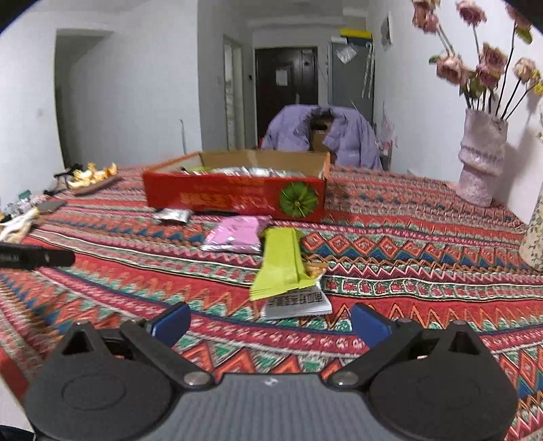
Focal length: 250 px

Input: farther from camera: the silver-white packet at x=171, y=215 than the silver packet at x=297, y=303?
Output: yep
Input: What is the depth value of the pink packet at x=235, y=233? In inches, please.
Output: 12.6 inches
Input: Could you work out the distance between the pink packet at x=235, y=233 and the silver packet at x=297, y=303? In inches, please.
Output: 5.5 inches
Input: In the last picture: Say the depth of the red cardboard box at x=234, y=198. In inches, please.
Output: 15.1 inches
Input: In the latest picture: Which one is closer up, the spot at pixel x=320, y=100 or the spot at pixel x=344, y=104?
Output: the spot at pixel x=344, y=104
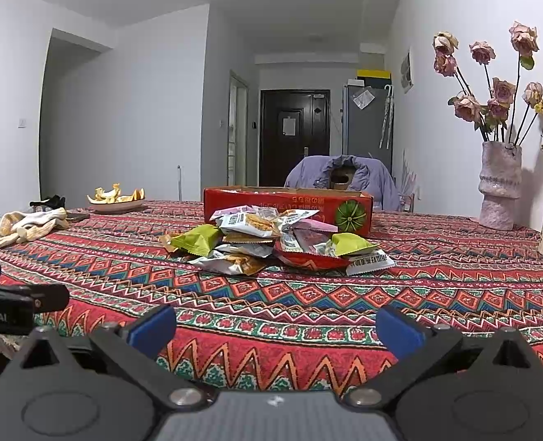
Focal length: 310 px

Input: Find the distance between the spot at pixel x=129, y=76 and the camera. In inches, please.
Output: 119.5 inches
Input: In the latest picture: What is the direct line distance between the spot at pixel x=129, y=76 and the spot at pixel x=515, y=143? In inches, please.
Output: 144.3 inches
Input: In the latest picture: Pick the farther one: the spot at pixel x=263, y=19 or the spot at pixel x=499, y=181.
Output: the spot at pixel x=263, y=19
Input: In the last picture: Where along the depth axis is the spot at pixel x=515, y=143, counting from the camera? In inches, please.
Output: 23.7 inches
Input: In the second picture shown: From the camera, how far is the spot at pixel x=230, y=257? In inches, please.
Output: 14.9 inches
